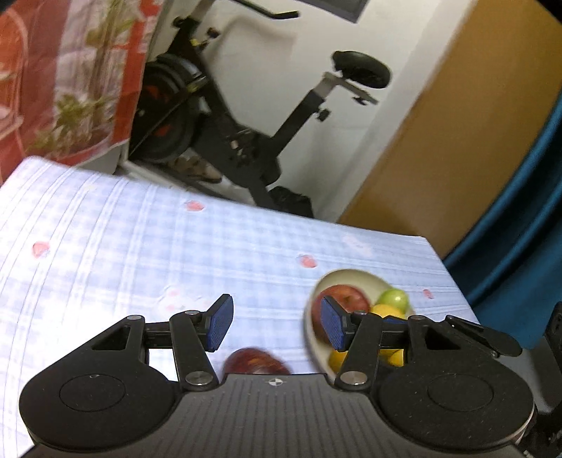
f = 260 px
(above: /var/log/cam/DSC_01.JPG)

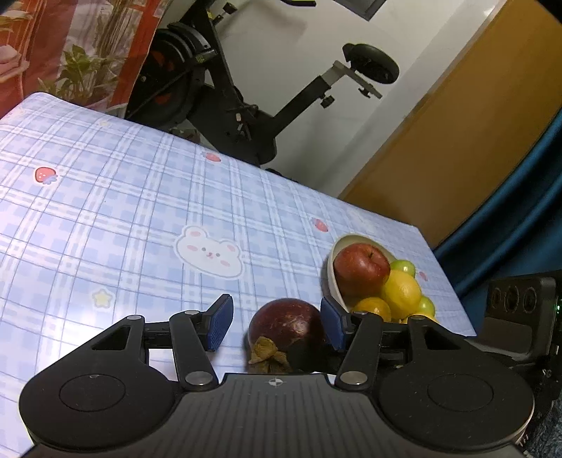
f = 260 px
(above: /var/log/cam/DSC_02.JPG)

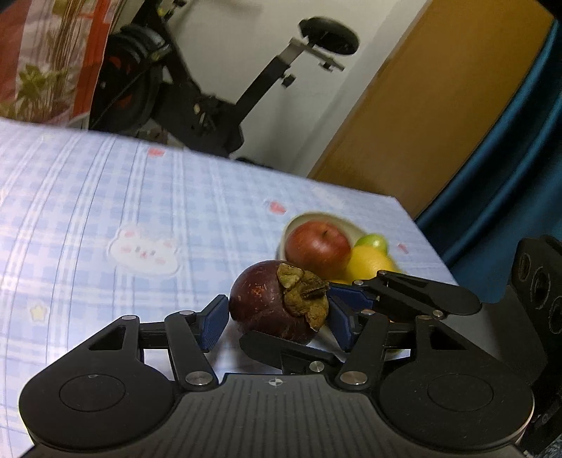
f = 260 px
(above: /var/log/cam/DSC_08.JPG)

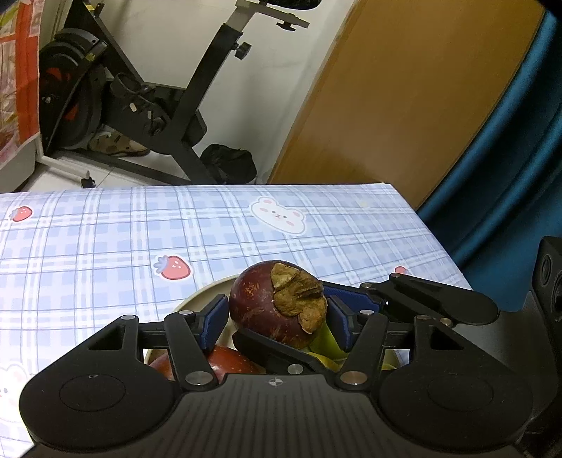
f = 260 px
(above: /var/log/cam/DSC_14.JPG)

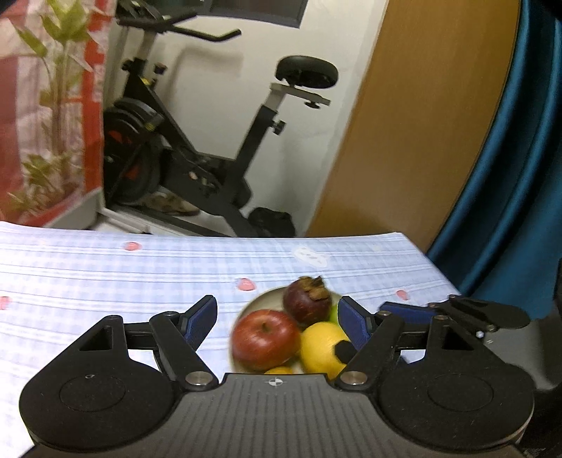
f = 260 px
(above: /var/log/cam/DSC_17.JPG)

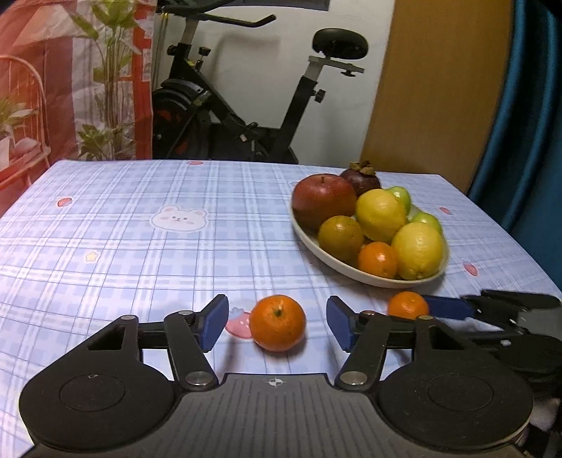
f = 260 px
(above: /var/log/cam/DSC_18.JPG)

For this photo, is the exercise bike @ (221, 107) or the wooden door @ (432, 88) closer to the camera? The wooden door.
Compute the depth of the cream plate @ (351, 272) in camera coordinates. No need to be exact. Approximately 22 cm.
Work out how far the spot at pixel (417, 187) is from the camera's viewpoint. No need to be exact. Approximately 46 cm.
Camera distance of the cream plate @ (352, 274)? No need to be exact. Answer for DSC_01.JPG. Approximately 35 cm.
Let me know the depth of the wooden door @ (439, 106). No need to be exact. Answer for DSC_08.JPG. Approximately 47 cm.
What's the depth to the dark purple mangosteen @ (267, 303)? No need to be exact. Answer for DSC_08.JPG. Approximately 13 cm.
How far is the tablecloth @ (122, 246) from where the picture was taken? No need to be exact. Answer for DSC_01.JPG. Approximately 26 cm.
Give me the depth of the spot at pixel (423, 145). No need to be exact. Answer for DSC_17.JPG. Approximately 48 cm.
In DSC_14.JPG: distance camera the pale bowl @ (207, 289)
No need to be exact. Approximately 17 cm.
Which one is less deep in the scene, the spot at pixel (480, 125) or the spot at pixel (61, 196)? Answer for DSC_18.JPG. The spot at pixel (61, 196).
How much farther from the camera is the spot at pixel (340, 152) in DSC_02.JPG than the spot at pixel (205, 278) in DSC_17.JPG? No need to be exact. 86 cm.
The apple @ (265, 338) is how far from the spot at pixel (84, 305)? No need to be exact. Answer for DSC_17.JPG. Approximately 22 cm.
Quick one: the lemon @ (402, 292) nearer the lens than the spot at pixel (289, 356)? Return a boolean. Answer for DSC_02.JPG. False
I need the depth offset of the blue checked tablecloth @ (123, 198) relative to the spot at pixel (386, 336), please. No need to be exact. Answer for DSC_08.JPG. Approximately 15 cm.
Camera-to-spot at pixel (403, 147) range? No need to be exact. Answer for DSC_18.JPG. Approximately 57 cm.
